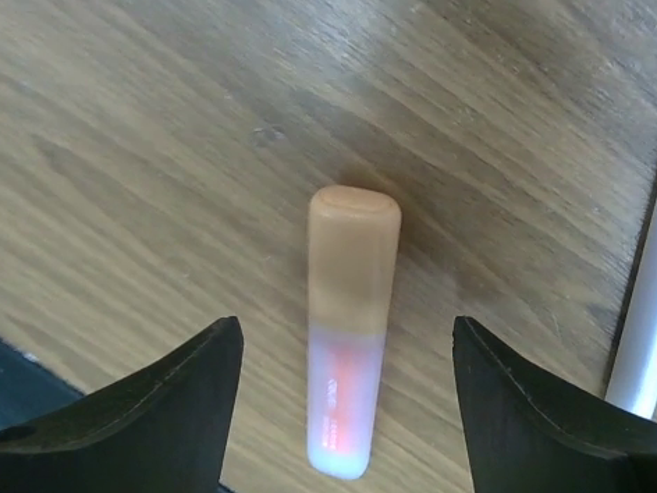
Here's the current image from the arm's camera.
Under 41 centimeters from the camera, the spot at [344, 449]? yes
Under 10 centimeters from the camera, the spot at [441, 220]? no
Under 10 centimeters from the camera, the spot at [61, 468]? yes
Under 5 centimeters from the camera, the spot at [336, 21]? no
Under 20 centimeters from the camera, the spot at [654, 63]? yes
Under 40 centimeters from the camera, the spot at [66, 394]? yes
